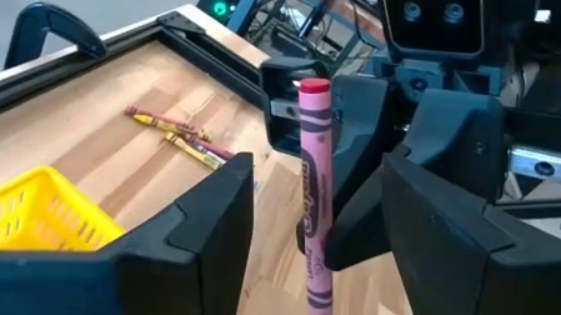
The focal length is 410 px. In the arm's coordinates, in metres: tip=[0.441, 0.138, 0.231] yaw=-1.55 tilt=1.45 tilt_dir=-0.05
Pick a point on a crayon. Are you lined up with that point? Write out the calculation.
Crayon: at (314, 86)
Spot straight below the gripper: (318, 179)
Offset right in the image: about -0.013 m
Offset up in the image: about 0.009 m
Image right, in the arm's axes = (cos(yaw), sin(yaw)) = (cos(-1.55), sin(-1.55)) = (0.021, -1.000)
Image up, in the arm's axes = (-sin(yaw), cos(yaw)) = (1.000, 0.021)
Move = offset right * image right + offset up * image up = -0.013 * (0.021, -1.000) + 0.009 * (1.000, 0.021) = (0.009, 0.013) m
Goal = tip + move = (0.441, 0.138) + (0.009, 0.013) = (0.450, 0.151) m
Distance to move = sqrt(0.009^2 + 0.013^2) = 0.016 m
Lined up (within 0.02 m)? 0.016 < 0.02, so yes
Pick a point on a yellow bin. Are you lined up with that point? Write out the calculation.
Yellow bin: at (34, 214)
Spot straight below the gripper: (318, 179)
Offset right in the image: about -0.100 m
Offset up in the image: about 0.123 m (measured parallel to the ground, though from here the point appears below the landing spot)
Image right, in the arm's axes = (cos(yaw), sin(yaw)) = (cos(-1.55), sin(-1.55)) = (0.021, -1.000)
Image up, in the arm's axes = (-sin(yaw), cos(yaw)) = (1.000, 0.021)
Move = offset right * image right + offset up * image up = -0.100 * (0.021, -1.000) + 0.123 * (1.000, 0.021) = (0.121, 0.103) m
Goal = tip + move = (0.441, 0.138) + (0.121, 0.103) = (0.562, 0.241) m
Distance to move = sqrt(0.121^2 + 0.103^2) = 0.159 m
Lined up (within 0.02 m)? 0.159 >= 0.02, so no
